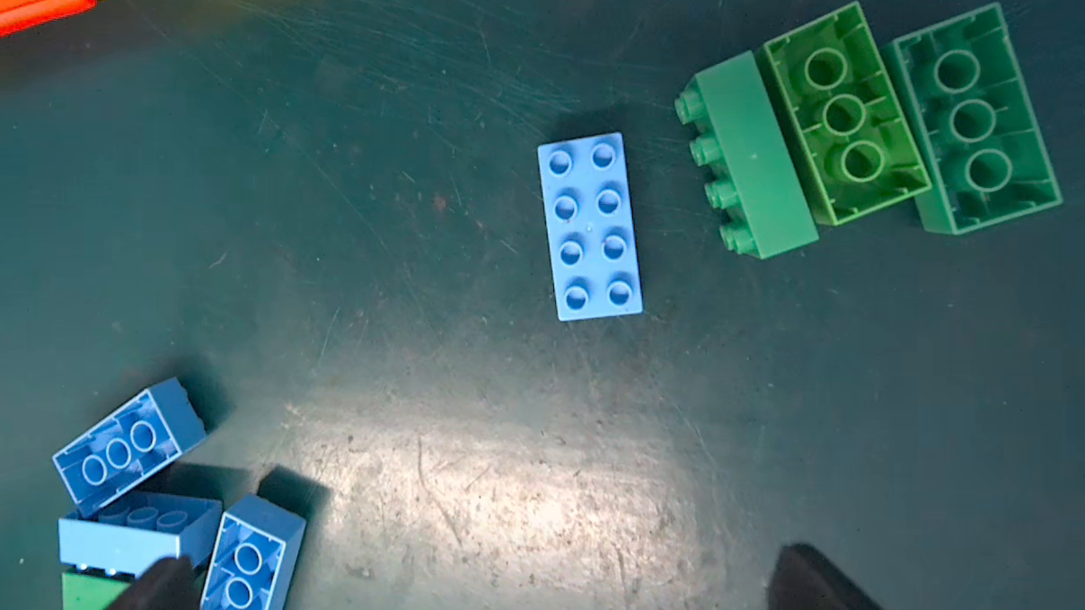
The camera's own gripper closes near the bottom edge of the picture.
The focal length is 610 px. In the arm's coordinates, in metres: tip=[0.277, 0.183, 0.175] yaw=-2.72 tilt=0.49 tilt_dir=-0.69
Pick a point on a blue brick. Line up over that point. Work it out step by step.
Blue brick: pixel (586, 198)
Going straight down, the gripper lands at: (542, 365)
Offset right in the picture ~ 0.017 m
Offset up in the picture ~ 0.063 m
Picture right, in the arm's axes = (cos(yaw), sin(yaw)) = (cos(-2.72), sin(-2.72)) = (-0.912, -0.409)
Picture up, in the arm's axes = (-sin(yaw), cos(yaw)) = (0.409, -0.912)
Move = offset right * picture right + offset up * picture up = 0.017 * (-0.912, -0.409) + 0.063 * (0.409, -0.912) = (0.010, -0.064) m
New position = tip + move = (0.277, 0.183) + (0.010, -0.064) = (0.287, 0.119) m
Distance to move = sqrt(0.010**2 + (-0.064)**2) = 0.065 m
Lined up to begin with (within 0.02 m)? 0.065 >= 0.02, so no
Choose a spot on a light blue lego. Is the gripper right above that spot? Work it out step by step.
Light blue lego: pixel (257, 550)
Going straight down, the gripper lands at: (542, 365)
Offset right in the picture ~ -0.121 m
Offset up in the picture ~ -0.076 m
Picture right, in the arm's axes = (cos(yaw), sin(yaw)) = (cos(-2.72), sin(-2.72)) = (-0.912, -0.409)
Picture up, in the arm's axes = (-sin(yaw), cos(yaw)) = (0.409, -0.912)
Move = offset right * picture right + offset up * picture up = -0.121 * (-0.912, -0.409) + (-0.076) * (0.409, -0.912) = (0.079, 0.119) m
New position = tip + move = (0.277, 0.183) + (0.079, 0.119) = (0.356, 0.302) m
Distance to move = sqrt(0.079**2 + 0.119**2) = 0.143 m
Lined up (within 0.02 m)? 0.143 >= 0.02, so no
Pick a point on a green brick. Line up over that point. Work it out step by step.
Green brick: pixel (856, 154)
Going straight down, the gripper lands at: (542, 365)
Offset right in the picture ~ 0.110 m
Offset up in the picture ~ 0.077 m
Picture right, in the arm's axes = (cos(yaw), sin(yaw)) = (cos(-2.72), sin(-2.72)) = (-0.912, -0.409)
Picture up, in the arm's axes = (-sin(yaw), cos(yaw)) = (0.409, -0.912)
Move = offset right * picture right + offset up * picture up = 0.110 * (-0.912, -0.409) + 0.077 * (0.409, -0.912) = (-0.069, -0.115) m
New position = tip + move = (0.277, 0.183) + (-0.069, -0.115) = (0.208, 0.068) m
Distance to move = sqrt((-0.069)**2 + (-0.115)**2) = 0.134 m
Lined up to begin with (within 0.02 m)? 0.134 >= 0.02, so no
